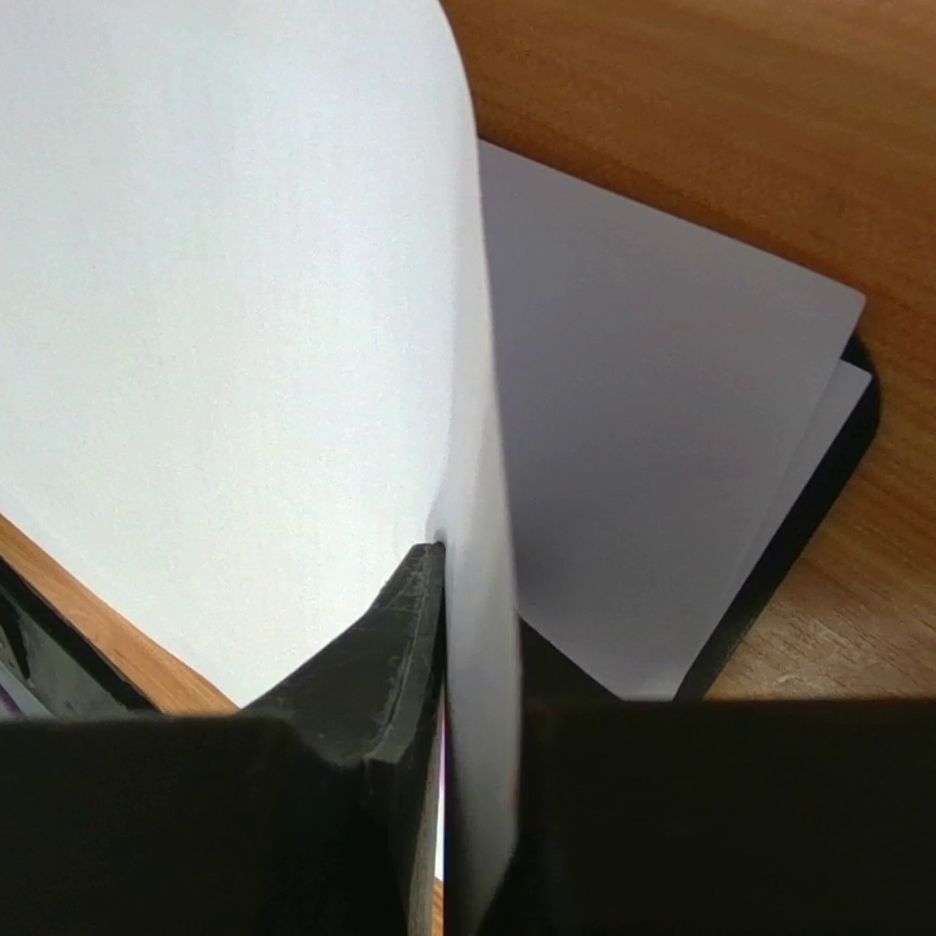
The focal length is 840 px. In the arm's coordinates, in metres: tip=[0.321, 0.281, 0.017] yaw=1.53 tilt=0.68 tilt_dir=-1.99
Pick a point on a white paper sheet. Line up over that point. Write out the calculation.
White paper sheet: pixel (674, 336)
Spot straight below the gripper: (460, 550)
Error right in the picture ≈ 0.035 m
Error up in the picture ≈ 0.056 m
Picture right, in the arm's axes = (cos(yaw), sin(yaw)) = (cos(1.53), sin(1.53)) = (0.041, 0.999)
Picture up, in the arm's axes = (-sin(yaw), cos(yaw)) = (-0.999, 0.041)
Move = error right * picture right + error up * picture up = 0.035 * (0.041, 0.999) + 0.056 * (-0.999, 0.041) = (-0.055, 0.037) m
Target = tip + move = (0.321, 0.281) + (-0.055, 0.037) = (0.266, 0.318) m
Distance to move = sqrt((-0.055)^2 + 0.037^2) = 0.066 m
Already lined up (within 0.02 m)? 0.066 >= 0.02, so no
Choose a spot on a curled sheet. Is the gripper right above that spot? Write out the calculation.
Curled sheet: pixel (142, 190)
Spot straight below the gripper: (460, 550)
Error right in the picture ≈ -0.070 m
Error up in the picture ≈ 0.052 m
Picture right, in the arm's axes = (cos(yaw), sin(yaw)) = (cos(1.53), sin(1.53)) = (0.041, 0.999)
Picture up, in the arm's axes = (-sin(yaw), cos(yaw)) = (-0.999, 0.041)
Move = error right * picture right + error up * picture up = -0.070 * (0.041, 0.999) + 0.052 * (-0.999, 0.041) = (-0.055, -0.068) m
Target = tip + move = (0.321, 0.281) + (-0.055, -0.068) = (0.266, 0.213) m
Distance to move = sqrt((-0.055)^2 + (-0.068)^2) = 0.087 m
Lined up (within 0.02 m)? 0.087 >= 0.02, so no
